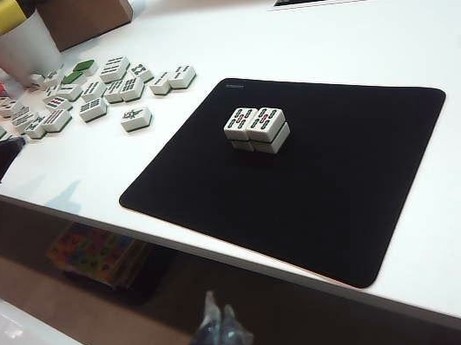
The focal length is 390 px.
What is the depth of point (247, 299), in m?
1.282
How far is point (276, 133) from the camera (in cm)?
50.0
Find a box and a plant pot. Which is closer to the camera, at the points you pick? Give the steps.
Box: at (88, 5), depth ~ 101.1 cm
Plant pot: at (25, 51), depth ~ 91.0 cm
Comparison: 91.0 < 101.1
Answer: plant pot
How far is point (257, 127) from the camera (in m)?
0.494
